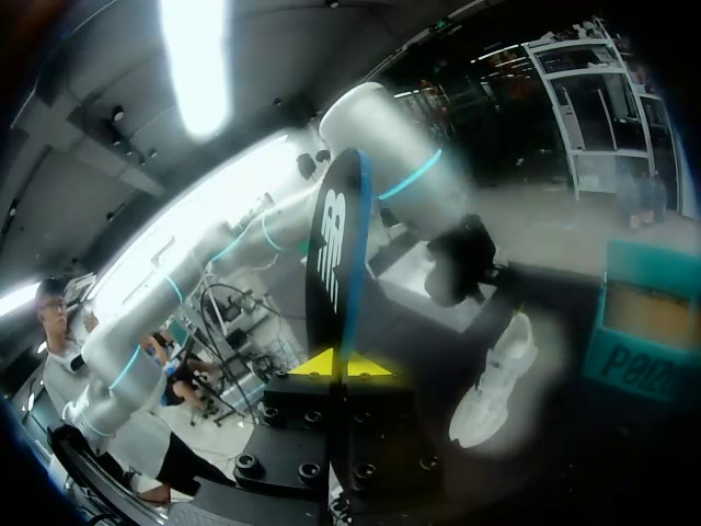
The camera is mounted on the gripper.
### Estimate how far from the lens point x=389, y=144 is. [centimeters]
About 20.2 centimeters.

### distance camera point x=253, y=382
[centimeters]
About 169.3 centimeters.

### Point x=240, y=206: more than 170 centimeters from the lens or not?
Yep.

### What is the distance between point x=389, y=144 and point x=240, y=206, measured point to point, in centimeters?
About 448.6 centimeters.

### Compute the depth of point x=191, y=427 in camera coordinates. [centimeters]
About 176.1 centimeters.

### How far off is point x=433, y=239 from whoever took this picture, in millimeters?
About 261 millimeters.

